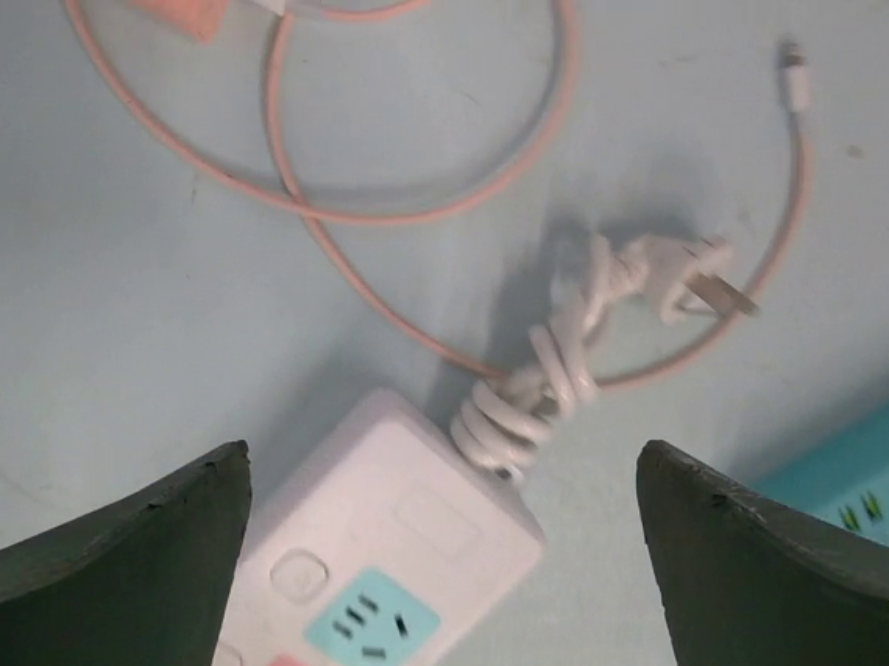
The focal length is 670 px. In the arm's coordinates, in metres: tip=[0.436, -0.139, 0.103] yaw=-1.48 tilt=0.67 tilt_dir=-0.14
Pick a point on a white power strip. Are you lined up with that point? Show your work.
White power strip: at (392, 545)
Going straight down, the gripper lands at: (399, 376)
Gap right in the picture ≈ -0.007 m
Gap up in the picture ≈ -0.050 m
Picture right, in the arm's axes = (cos(yaw), sin(yaw)) = (cos(-1.48), sin(-1.48)) = (0.091, -0.996)
Picture up, in the arm's axes = (-sin(yaw), cos(yaw)) = (0.996, 0.091)
Move = gap right · picture right + gap up · picture up = -0.007 · (0.091, -0.996) + (-0.050) · (0.996, 0.091) = (-0.050, 0.002) m
Target = tip + move = (0.436, -0.139) + (-0.050, 0.002) = (0.386, -0.137) m
Distance to move = √((-0.050)² + 0.002²) = 0.050 m
Lined up (within 0.02 m)? 0.050 ≥ 0.02, so no
